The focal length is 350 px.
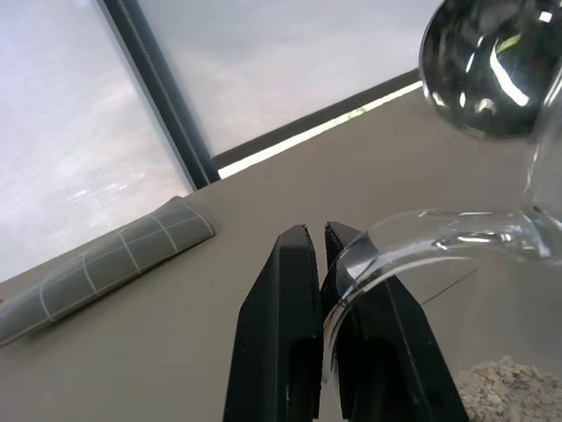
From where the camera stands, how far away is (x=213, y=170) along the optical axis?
0.66 meters

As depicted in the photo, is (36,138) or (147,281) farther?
(36,138)

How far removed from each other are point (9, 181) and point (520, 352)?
0.69 metres

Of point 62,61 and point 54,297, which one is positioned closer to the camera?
point 54,297

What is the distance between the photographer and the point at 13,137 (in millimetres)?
541

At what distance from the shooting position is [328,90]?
710 mm

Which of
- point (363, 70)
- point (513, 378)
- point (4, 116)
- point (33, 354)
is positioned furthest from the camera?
point (363, 70)

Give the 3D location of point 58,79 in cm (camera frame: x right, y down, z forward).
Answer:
(-36.0, -21.5, 54.6)

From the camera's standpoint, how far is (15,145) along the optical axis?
54.5 centimetres

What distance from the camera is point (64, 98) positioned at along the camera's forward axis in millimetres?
556

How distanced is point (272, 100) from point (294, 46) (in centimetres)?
10.8

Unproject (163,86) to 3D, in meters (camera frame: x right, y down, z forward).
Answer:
(-0.206, -0.220, 0.594)

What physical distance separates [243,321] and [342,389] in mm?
24

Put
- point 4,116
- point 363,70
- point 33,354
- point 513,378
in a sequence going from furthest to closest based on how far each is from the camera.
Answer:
point 363,70 > point 4,116 > point 33,354 > point 513,378

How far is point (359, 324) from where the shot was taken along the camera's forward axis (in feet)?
0.20

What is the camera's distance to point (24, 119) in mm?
540

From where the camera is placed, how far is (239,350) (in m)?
0.06

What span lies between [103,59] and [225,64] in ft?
0.66

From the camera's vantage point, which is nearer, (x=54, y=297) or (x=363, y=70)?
(x=54, y=297)

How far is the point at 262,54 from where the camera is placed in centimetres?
63.9

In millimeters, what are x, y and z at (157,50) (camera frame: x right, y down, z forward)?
(-211, -275, 577)

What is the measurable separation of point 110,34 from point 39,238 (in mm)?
365

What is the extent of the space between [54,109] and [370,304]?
65.2 cm
